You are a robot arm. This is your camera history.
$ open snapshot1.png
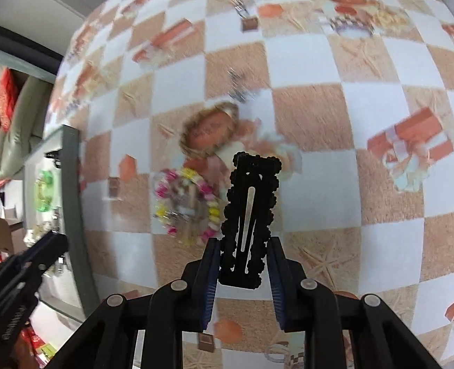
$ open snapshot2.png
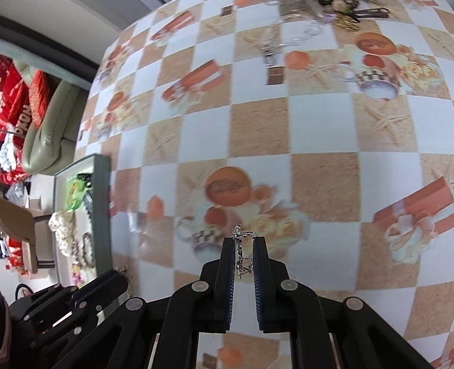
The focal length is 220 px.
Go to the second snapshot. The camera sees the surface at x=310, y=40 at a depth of 0.207 meters.
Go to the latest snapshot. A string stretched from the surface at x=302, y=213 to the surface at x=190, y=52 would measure 0.285 meters.
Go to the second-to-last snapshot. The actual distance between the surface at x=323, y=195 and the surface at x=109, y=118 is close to 0.276 meters.
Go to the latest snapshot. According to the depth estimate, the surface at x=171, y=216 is 0.255 meters from the camera.
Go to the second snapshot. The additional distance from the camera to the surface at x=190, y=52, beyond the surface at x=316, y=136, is 0.095 meters.
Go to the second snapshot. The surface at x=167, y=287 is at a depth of 0.245 meters.
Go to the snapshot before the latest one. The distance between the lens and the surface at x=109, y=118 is 0.254 meters.
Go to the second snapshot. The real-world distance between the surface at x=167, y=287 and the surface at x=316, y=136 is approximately 0.248 meters.
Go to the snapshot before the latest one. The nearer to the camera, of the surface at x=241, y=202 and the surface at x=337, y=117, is the surface at x=241, y=202.
